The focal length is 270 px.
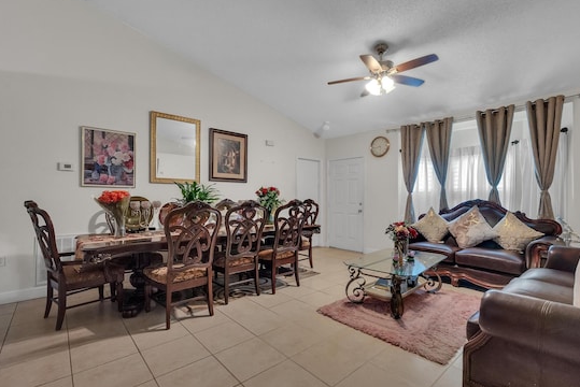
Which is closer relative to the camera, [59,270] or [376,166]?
[59,270]

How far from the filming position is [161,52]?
4022 millimetres

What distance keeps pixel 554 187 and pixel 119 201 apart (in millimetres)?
5426

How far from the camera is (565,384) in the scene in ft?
4.11

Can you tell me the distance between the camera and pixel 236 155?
4826mm

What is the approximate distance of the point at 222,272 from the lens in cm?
306

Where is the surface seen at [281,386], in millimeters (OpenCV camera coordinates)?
(-56, 1203, 1682)

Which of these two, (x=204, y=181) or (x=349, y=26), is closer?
(x=349, y=26)

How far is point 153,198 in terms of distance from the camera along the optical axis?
393cm

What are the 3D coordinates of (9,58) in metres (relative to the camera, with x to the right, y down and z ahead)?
(-3.08, -1.48, 2.96)

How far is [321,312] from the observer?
2717mm

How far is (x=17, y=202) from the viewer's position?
3.00 m

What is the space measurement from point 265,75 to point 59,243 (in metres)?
3.59

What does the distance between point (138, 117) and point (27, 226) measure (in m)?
1.83

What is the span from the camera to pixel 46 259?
244 centimetres

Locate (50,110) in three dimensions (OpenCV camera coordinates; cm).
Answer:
(-283, -98, 317)

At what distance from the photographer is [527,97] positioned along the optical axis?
151 inches

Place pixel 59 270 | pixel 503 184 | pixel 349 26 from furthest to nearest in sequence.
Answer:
pixel 503 184 > pixel 349 26 > pixel 59 270

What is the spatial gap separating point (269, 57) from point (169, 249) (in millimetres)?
2987

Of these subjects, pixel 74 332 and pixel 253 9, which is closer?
pixel 74 332

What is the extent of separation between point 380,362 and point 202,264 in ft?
5.58

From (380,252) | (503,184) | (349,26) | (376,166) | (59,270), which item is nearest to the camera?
(59,270)

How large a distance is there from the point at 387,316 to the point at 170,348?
1.94m
